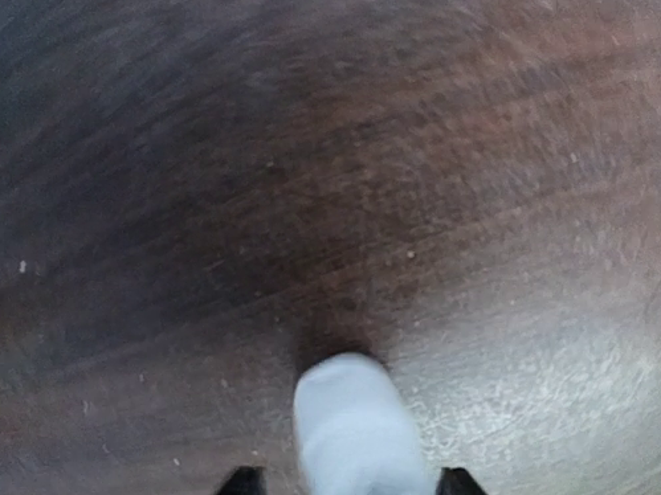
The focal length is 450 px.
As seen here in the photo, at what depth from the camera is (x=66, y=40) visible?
0.126 meters

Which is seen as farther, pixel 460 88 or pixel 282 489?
pixel 282 489

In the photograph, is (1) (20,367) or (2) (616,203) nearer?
(2) (616,203)

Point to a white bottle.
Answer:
(360, 451)

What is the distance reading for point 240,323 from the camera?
0.440 ft

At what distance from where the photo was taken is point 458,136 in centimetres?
12.3

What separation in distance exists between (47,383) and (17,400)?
2.3cm

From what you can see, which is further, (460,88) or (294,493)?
(294,493)

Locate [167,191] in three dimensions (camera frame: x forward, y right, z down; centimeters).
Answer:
(13.0, -5.0, -1.7)

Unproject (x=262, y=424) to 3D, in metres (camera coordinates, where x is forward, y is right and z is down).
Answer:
(0.138, -0.023, 0.058)

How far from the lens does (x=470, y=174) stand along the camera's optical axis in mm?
124

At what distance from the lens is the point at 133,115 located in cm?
12.8

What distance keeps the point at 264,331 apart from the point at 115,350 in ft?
0.179

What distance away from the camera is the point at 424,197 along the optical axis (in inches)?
4.95

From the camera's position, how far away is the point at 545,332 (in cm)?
12.8

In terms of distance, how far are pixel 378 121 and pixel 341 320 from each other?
6.0 centimetres

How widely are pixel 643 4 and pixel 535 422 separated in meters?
0.150

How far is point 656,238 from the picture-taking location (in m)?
0.122
